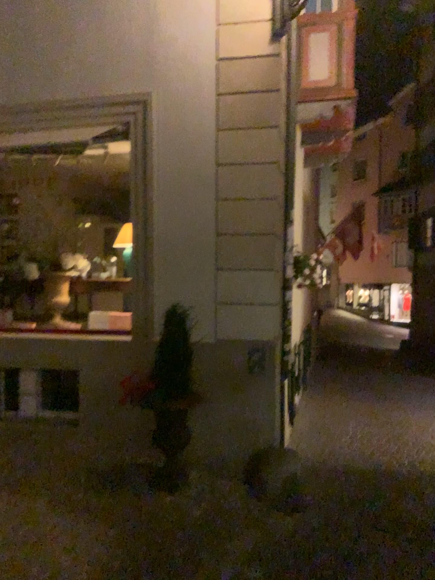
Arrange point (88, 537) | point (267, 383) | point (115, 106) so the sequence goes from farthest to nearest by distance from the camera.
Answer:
point (115, 106)
point (267, 383)
point (88, 537)

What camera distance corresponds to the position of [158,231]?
178 inches

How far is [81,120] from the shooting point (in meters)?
4.65

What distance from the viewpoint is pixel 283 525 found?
3703 mm

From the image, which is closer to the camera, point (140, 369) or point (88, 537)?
point (88, 537)

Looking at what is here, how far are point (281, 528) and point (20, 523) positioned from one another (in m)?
1.86

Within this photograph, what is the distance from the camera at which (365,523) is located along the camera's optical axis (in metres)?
3.80

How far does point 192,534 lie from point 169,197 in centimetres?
280

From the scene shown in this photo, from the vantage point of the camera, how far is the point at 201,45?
175 inches

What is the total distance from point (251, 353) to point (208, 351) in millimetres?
394

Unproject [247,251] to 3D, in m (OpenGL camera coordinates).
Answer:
(0.27, 0.29, -4.38)

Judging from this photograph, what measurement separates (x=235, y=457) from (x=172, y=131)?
10.0ft

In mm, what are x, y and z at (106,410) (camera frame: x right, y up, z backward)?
(-1052, -1208, -4645)

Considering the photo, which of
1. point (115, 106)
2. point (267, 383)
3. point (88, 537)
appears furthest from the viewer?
point (115, 106)

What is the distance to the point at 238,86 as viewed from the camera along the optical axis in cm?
436

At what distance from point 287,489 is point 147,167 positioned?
3.11 meters

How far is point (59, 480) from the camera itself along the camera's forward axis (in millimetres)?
3873

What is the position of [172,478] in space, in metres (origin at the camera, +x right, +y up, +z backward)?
(-0.37, -1.62, -4.06)

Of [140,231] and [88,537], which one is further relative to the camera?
[140,231]

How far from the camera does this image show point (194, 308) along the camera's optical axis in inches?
176

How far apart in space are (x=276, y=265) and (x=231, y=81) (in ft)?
5.58

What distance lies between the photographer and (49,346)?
15.6ft

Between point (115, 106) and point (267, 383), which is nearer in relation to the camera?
point (267, 383)
